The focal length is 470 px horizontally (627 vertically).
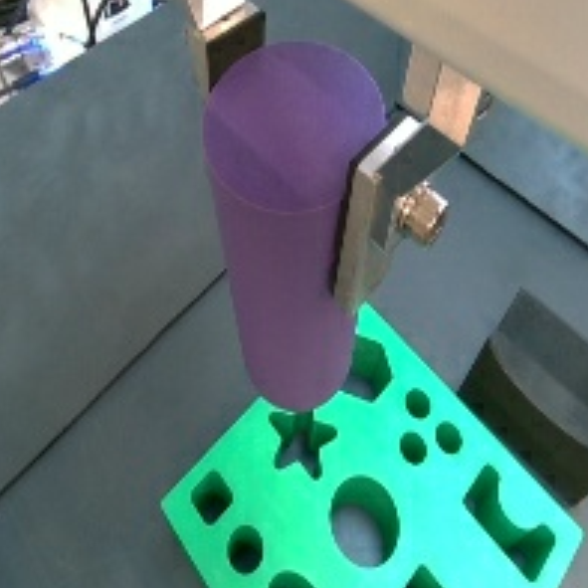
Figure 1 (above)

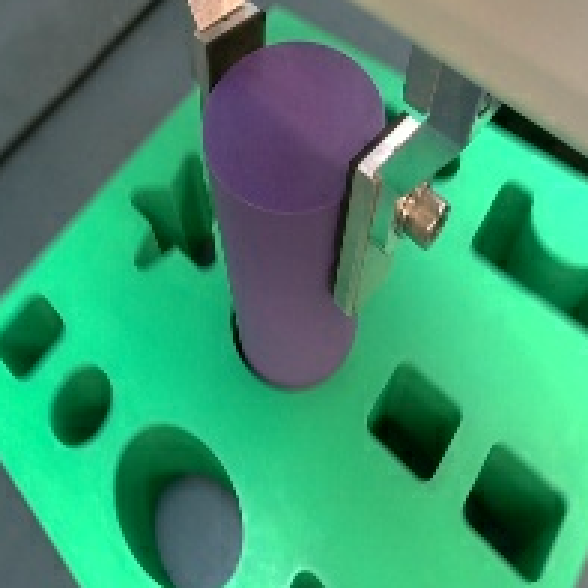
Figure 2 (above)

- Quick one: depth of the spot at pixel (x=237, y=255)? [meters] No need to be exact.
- about 0.13 m
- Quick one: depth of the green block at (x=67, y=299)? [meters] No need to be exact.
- about 0.20 m
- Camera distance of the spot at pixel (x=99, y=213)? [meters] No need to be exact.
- about 0.22 m
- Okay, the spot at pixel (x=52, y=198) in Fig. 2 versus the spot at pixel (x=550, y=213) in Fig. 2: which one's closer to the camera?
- the spot at pixel (x=550, y=213) in Fig. 2
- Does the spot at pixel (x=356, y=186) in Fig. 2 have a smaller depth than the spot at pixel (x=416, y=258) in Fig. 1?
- yes
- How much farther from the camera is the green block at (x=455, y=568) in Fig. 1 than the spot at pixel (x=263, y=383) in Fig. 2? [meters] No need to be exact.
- 0.16 m
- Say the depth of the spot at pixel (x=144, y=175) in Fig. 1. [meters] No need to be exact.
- about 0.45 m
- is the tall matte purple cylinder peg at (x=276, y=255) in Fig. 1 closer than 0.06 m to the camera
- no
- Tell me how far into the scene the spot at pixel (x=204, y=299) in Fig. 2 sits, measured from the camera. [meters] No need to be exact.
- about 0.20 m
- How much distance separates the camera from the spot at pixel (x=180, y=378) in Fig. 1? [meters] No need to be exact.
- about 0.45 m
